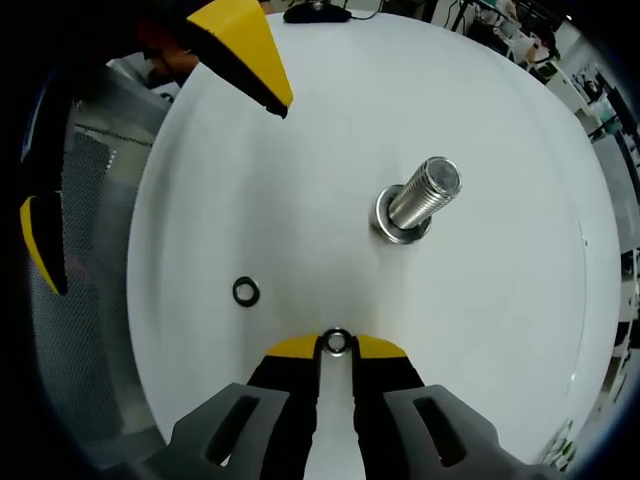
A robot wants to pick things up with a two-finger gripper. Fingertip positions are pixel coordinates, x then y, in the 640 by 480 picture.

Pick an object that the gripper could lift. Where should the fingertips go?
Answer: [[375, 158], [447, 256]]

